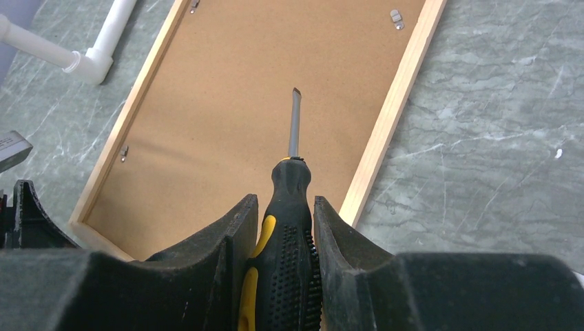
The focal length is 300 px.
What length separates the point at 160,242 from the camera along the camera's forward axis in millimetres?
335

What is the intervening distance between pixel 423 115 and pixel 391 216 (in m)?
0.10

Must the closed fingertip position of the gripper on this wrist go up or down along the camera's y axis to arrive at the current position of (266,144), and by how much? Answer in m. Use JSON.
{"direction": "up", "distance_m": 0.039}

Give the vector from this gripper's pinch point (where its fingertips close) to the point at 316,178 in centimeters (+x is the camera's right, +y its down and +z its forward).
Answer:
(2.4, -0.4, 13.9)

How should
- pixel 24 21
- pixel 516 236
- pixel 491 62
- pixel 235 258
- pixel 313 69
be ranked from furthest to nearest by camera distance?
pixel 24 21
pixel 313 69
pixel 491 62
pixel 516 236
pixel 235 258

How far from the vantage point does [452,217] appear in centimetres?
24.6

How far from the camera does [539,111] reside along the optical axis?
24.1 cm

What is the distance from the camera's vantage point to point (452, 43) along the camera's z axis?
278 mm

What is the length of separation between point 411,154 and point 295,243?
7.55 inches

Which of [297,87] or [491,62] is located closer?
[491,62]

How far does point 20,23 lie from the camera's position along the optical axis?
0.57 meters

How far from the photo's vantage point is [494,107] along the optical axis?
253 millimetres

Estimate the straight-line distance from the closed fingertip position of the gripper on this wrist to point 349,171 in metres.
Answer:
0.14

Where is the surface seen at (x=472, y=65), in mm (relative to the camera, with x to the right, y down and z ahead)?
(158, -89, 268)

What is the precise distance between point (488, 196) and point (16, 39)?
0.53m

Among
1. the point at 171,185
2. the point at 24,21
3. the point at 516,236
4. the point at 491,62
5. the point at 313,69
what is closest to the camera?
the point at 516,236

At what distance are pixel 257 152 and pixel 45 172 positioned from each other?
0.37m

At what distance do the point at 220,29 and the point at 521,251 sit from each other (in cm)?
38.7

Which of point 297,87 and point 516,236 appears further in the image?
point 297,87

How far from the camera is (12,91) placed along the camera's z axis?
540 mm

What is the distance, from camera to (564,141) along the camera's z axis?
9.08 inches

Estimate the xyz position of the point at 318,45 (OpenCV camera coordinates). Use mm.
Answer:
(23, -126, 319)

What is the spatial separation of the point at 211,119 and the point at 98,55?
9.13 inches

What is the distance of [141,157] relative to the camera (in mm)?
376

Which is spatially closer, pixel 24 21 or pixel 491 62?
pixel 491 62

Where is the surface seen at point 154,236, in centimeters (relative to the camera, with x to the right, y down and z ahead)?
(-16.3, 8.2, 34.0)

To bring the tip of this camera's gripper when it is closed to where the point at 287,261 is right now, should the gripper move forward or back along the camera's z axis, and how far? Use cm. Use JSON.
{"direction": "back", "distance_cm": 4.3}
